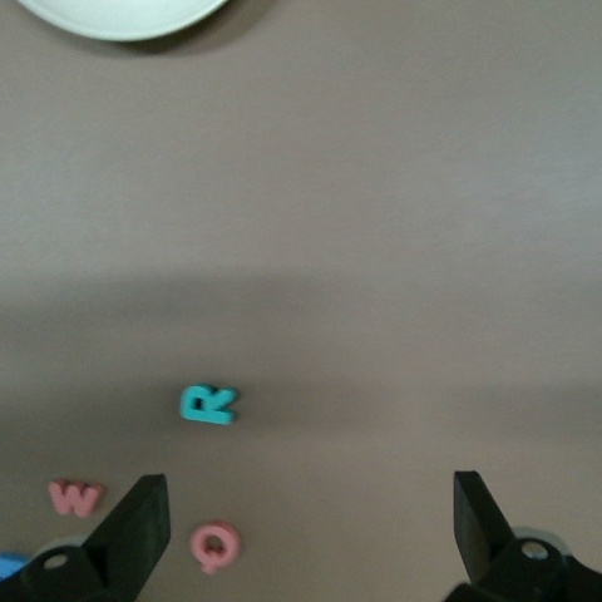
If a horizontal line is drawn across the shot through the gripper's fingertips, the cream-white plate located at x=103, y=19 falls above it.
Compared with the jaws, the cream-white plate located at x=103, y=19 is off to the left.
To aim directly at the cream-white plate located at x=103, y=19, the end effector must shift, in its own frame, up.
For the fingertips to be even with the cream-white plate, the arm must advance 16.9 centimetres.
